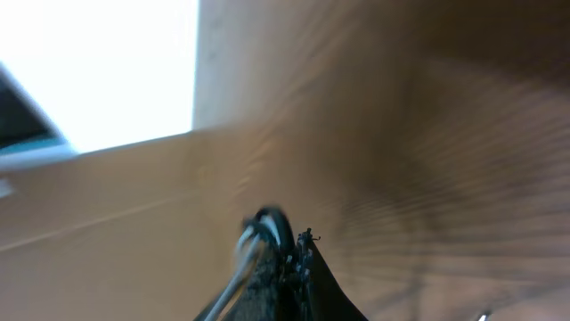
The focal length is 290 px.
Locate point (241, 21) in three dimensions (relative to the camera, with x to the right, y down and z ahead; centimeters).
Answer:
(-5.4, -18.2, 38.3)

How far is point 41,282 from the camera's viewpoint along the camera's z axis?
0.76 meters

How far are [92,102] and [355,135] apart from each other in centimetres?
74.2

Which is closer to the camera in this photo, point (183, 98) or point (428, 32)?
point (428, 32)

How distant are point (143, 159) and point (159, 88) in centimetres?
29.4

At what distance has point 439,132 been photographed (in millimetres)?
163

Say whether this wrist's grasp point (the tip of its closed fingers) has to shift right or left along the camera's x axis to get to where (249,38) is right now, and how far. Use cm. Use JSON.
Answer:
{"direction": "left", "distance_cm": 4.2}

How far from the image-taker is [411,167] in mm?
187

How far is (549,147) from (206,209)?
3.030 feet

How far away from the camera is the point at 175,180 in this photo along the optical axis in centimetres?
95.2

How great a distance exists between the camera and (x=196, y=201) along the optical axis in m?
0.95

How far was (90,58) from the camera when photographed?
0.59 metres

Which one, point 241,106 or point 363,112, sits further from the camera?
point 241,106

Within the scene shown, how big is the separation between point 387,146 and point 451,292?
100mm

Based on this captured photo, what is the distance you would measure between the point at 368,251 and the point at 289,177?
0.470 feet

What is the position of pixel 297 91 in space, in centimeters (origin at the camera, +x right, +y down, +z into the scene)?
(1.6, -6.9, 29.5)

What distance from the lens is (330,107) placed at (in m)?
0.25

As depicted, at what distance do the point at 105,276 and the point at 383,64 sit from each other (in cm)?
91.9

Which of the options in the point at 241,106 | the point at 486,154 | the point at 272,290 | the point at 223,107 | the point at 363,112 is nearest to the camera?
the point at 272,290

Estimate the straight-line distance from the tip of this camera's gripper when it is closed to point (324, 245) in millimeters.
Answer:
240

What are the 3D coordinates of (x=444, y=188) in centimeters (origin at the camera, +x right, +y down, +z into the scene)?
(9.5, 1.7, 16.8)

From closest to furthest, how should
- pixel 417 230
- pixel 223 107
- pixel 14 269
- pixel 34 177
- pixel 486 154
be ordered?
pixel 486 154 → pixel 417 230 → pixel 223 107 → pixel 14 269 → pixel 34 177

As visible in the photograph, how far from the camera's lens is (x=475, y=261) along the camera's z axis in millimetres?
162

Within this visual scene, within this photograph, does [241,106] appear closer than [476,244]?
No

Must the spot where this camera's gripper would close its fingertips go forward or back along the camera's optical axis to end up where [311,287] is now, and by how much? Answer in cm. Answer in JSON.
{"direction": "back", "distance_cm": 2.9}

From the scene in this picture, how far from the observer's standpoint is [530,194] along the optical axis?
0.13m

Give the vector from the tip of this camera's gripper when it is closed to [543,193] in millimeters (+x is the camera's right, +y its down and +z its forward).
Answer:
(114, -20, 30)
